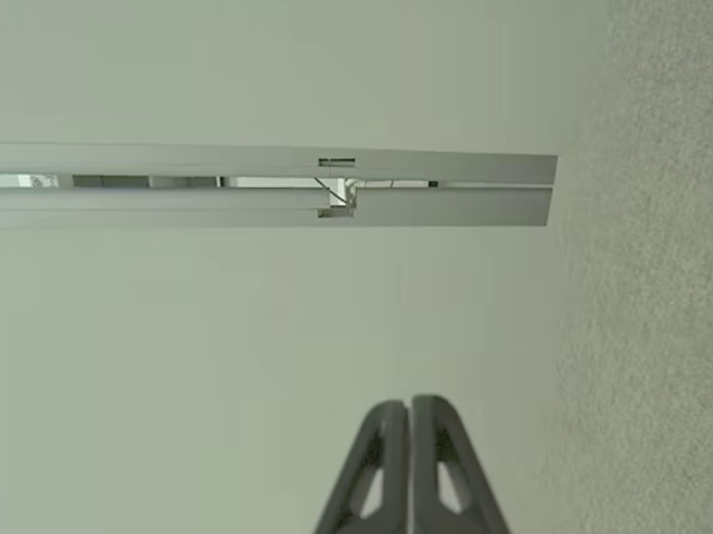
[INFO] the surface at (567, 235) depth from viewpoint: 383 millimetres
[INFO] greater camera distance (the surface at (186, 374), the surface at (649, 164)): The surface at (186, 374)
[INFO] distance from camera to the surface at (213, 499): 909 millimetres
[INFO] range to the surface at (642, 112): 292 millimetres
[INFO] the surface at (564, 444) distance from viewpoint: 357 millimetres
